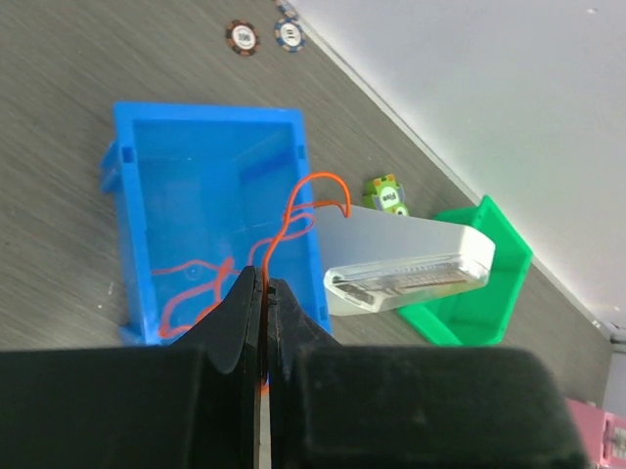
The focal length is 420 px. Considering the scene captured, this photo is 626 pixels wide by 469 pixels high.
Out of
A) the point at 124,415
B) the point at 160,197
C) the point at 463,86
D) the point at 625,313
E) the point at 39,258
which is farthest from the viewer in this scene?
the point at 625,313

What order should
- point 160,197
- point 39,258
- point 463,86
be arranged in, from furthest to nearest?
point 463,86
point 160,197
point 39,258

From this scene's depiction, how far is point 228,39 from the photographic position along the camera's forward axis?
44.8 cm

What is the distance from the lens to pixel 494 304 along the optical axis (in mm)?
569

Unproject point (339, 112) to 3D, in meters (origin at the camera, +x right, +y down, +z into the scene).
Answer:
(0.032, -0.151, 0.529)

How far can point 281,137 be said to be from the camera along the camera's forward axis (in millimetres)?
367

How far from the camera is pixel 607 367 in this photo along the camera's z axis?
853 millimetres

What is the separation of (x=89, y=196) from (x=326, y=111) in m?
0.290

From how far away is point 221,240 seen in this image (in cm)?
42.2

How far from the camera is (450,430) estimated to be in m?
0.032

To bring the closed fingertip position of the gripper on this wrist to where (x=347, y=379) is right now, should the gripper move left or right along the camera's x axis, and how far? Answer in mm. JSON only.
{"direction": "right", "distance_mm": 20}

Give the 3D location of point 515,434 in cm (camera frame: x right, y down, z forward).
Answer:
(1.5, 1.5, 3.2)

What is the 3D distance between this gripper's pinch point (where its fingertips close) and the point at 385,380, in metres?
0.117

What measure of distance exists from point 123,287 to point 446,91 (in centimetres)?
44.0

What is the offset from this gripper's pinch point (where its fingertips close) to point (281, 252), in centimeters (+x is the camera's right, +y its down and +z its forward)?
(-1.3, -0.2, 23.7)

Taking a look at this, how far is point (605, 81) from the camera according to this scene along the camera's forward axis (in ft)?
1.484

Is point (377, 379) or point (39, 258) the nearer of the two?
point (377, 379)

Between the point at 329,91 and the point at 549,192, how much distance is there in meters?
0.348

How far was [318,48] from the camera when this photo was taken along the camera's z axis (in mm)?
517

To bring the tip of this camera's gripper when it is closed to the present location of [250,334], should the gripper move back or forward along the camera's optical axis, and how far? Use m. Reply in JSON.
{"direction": "back", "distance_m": 0.052}

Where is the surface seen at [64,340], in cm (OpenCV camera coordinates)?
(-20.9, 8.9, 33.6)

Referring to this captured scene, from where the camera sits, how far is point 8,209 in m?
0.320

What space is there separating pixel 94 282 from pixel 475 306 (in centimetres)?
47.3

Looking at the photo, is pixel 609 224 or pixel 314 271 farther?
pixel 609 224

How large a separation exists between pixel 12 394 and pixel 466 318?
23.94 inches

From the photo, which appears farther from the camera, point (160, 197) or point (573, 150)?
point (573, 150)

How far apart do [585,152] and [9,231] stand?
2.041 feet
